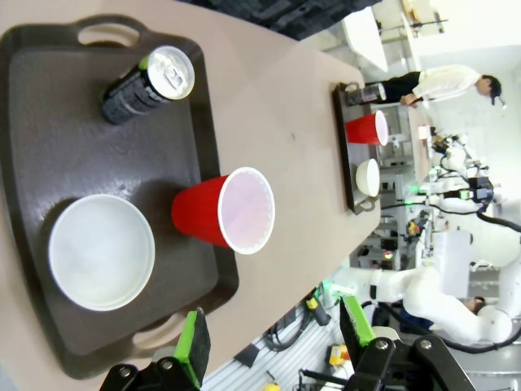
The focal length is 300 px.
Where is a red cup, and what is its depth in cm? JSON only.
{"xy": [369, 129], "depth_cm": 78.2}
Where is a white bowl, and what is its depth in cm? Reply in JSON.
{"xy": [102, 248], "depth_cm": 29.2}
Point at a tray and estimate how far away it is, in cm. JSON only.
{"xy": [62, 155], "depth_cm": 26.2}
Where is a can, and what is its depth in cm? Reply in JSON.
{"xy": [161, 79], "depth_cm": 24.6}
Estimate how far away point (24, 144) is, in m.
0.226
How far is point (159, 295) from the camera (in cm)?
35.4
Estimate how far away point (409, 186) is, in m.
2.656
